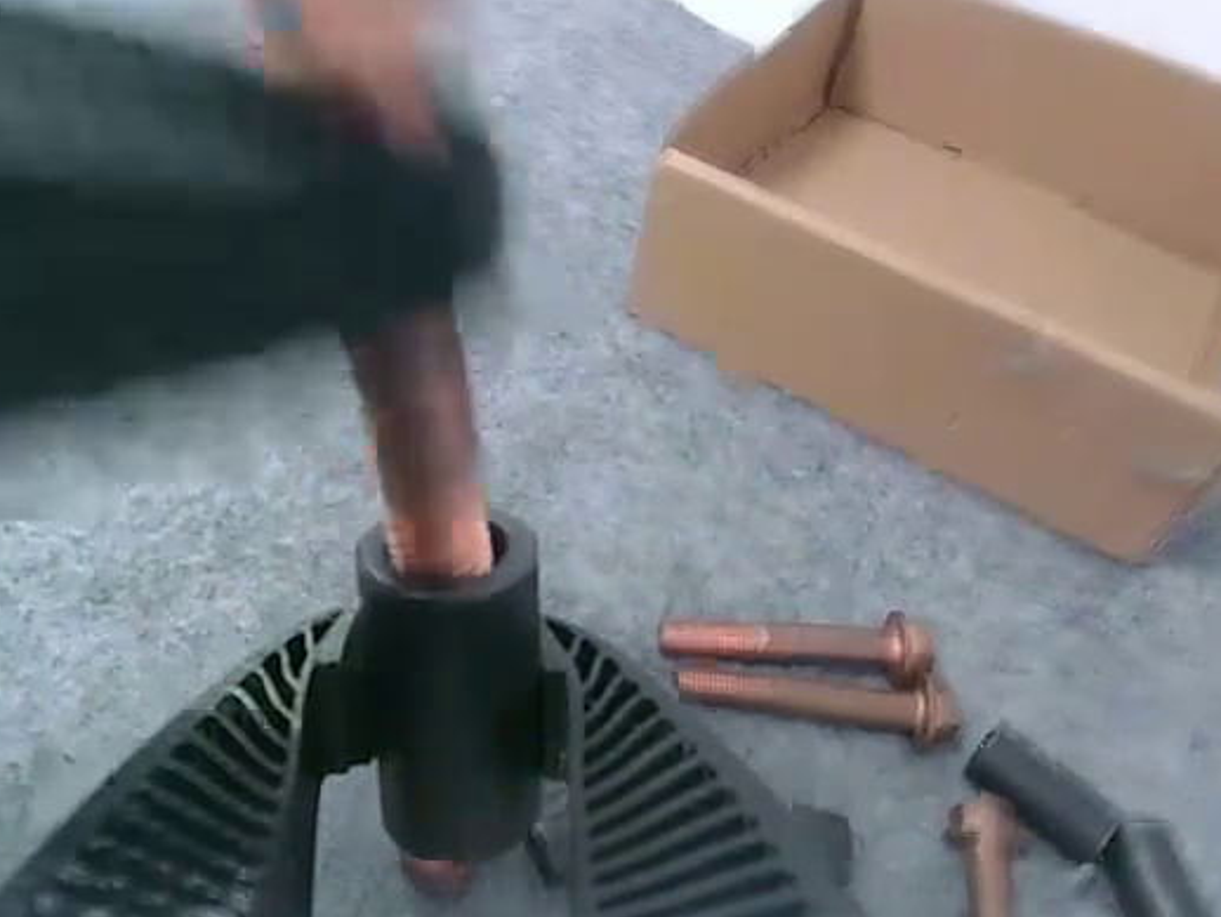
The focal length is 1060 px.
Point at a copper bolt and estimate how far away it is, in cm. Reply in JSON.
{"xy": [901, 647], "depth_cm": 29.8}
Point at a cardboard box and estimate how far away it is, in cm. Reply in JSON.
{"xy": [948, 220], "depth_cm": 44.0}
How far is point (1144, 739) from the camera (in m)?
0.300
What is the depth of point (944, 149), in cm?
46.9
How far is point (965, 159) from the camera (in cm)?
46.6
